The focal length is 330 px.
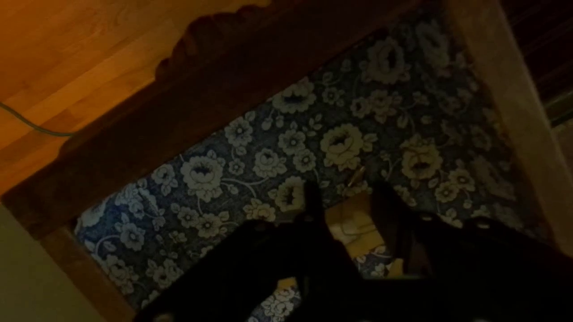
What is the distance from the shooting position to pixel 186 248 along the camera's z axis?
18.0 cm

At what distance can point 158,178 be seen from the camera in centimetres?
17.1

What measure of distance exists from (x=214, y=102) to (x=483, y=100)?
9.0cm

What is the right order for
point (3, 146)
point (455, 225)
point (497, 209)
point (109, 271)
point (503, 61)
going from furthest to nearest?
point (3, 146) > point (455, 225) > point (497, 209) > point (109, 271) > point (503, 61)

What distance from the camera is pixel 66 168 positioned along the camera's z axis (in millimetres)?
114

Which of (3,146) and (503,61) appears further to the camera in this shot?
(3,146)

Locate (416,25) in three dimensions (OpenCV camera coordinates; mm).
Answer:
(50, -54, 128)

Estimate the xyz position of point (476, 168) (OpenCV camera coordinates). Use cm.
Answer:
(8.7, 0.3, 15.2)

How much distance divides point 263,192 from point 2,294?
273mm

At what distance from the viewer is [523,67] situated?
4.11 inches

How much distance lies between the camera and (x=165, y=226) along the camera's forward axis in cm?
17.6

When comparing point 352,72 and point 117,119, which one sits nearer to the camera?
point 117,119

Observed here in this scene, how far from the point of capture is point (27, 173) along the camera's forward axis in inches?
44.82

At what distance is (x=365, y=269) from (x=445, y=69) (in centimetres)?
11.2

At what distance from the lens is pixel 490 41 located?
0.10 metres

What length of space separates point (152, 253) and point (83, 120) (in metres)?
1.13

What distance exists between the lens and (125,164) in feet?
0.37

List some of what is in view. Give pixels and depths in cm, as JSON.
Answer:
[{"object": "brown sachet", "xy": [351, 223], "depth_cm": 17.6}, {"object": "drawer", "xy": [178, 107], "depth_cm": 10.8}]
